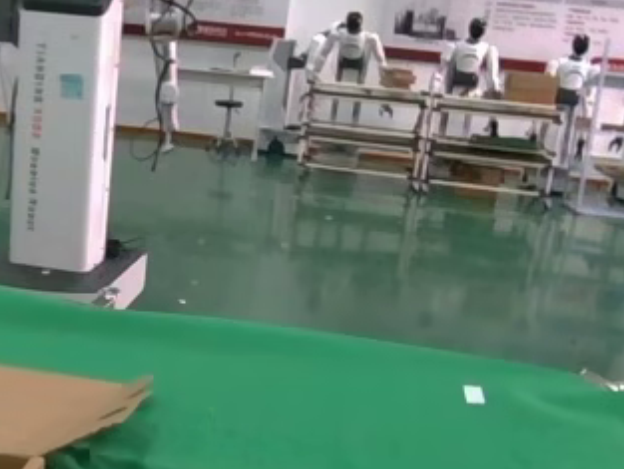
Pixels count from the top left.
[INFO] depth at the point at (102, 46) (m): 2.42
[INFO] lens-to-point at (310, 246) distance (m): 4.35
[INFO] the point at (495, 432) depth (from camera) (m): 0.66
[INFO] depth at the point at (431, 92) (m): 6.20
